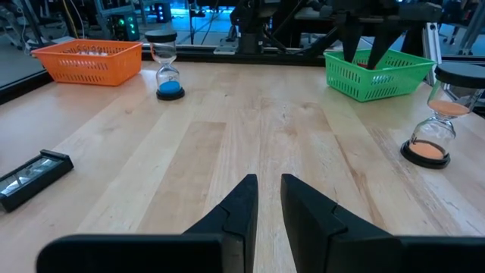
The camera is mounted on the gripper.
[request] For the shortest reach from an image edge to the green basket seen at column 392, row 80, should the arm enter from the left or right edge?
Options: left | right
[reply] right
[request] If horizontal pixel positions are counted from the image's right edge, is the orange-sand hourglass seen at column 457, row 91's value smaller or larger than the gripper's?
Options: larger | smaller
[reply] smaller
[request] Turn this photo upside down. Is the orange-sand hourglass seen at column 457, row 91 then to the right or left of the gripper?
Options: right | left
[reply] left
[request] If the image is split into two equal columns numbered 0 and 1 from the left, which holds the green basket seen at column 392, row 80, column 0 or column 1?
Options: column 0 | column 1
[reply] column 1
